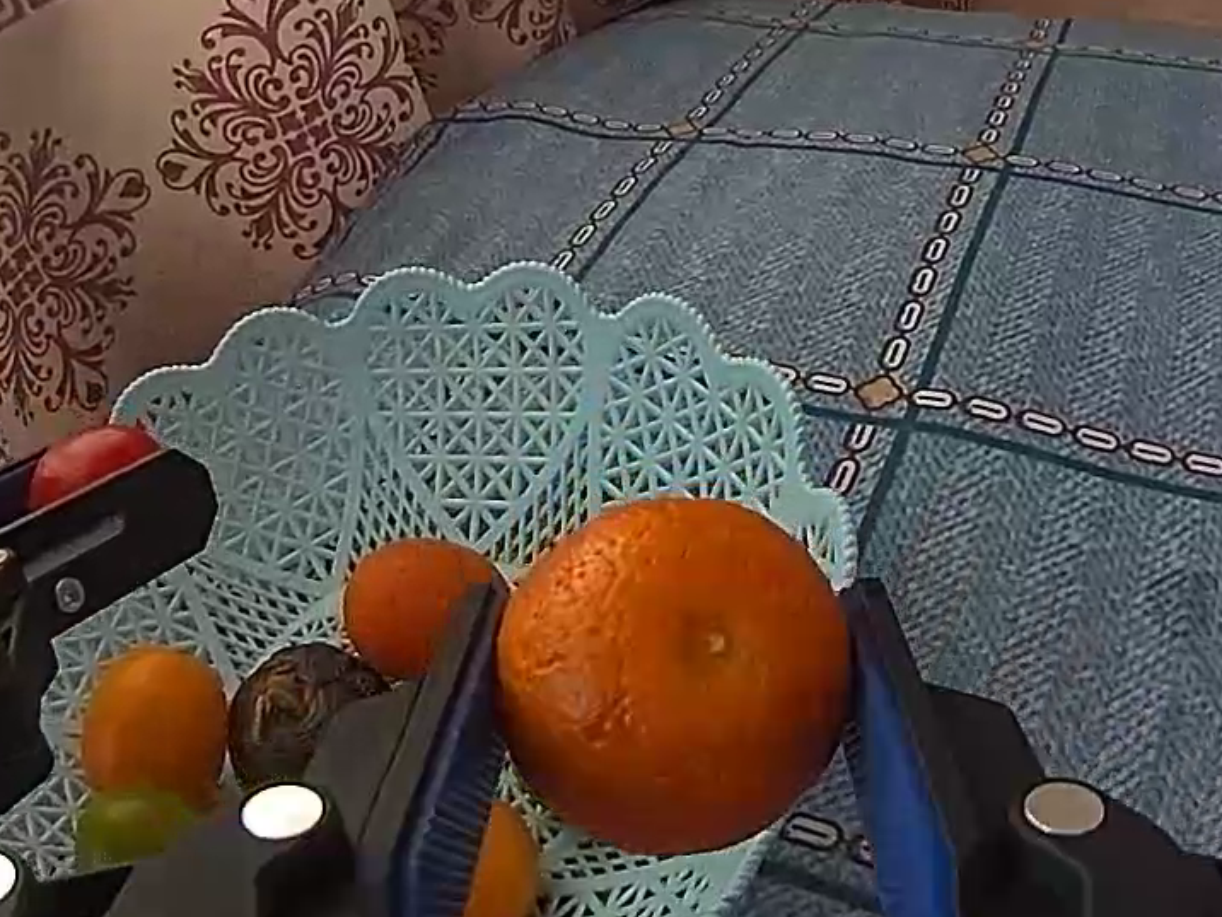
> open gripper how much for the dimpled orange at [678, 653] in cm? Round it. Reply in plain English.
I'd estimate 3 centimeters.
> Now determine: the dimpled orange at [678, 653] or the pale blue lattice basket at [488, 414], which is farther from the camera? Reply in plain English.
the pale blue lattice basket
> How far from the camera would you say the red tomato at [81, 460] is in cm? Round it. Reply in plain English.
It's 16 centimeters away.
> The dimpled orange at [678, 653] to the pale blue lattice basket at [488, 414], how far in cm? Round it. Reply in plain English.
It's about 19 centimeters.
